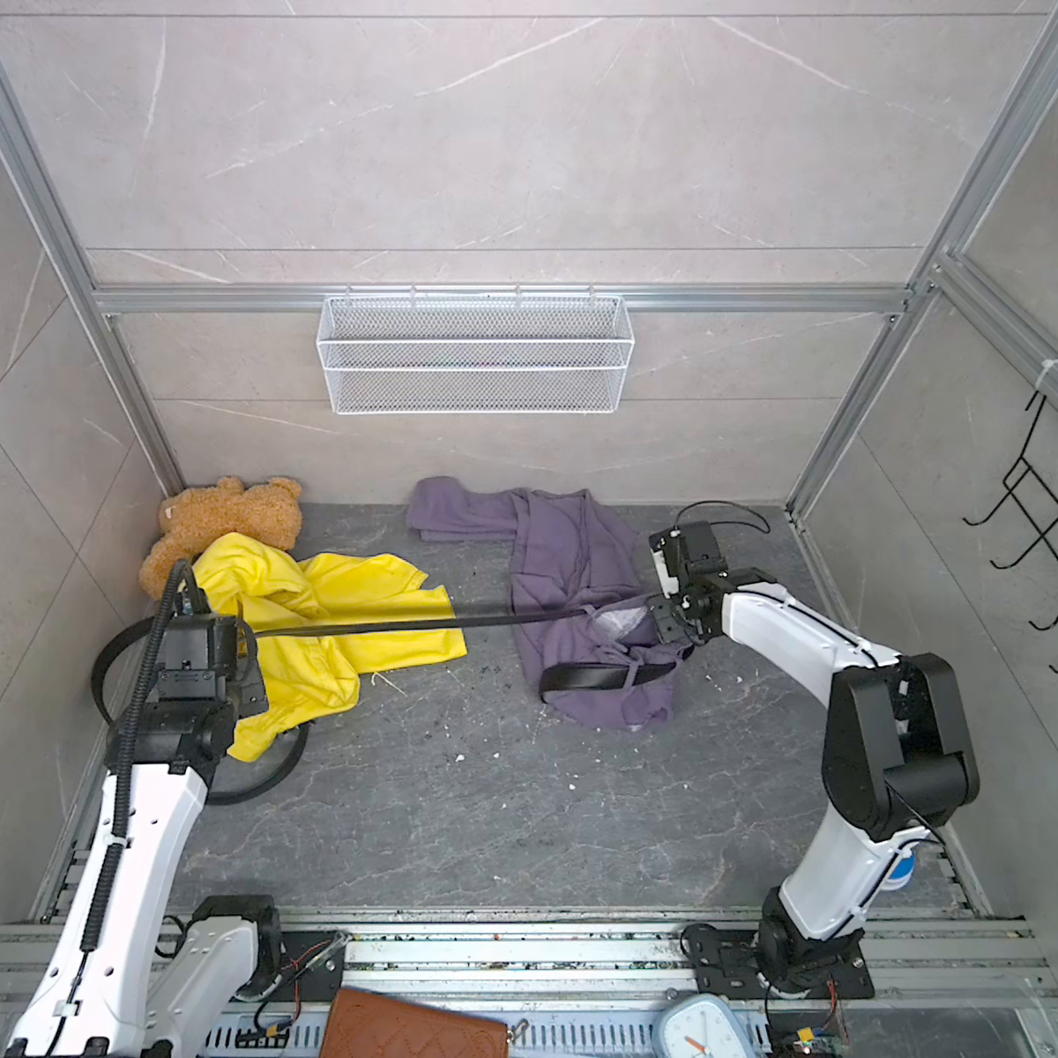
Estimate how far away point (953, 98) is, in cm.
76.4
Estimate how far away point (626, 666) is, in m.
0.875
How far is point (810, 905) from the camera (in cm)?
62.7
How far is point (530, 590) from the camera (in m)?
1.066
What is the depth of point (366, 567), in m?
1.129
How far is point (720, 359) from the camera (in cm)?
103.5
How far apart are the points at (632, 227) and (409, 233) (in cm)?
30.2
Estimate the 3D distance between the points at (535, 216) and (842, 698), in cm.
69.8
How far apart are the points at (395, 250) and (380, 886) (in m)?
0.848
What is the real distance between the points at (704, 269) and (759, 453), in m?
0.392
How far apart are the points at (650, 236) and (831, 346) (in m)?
0.368
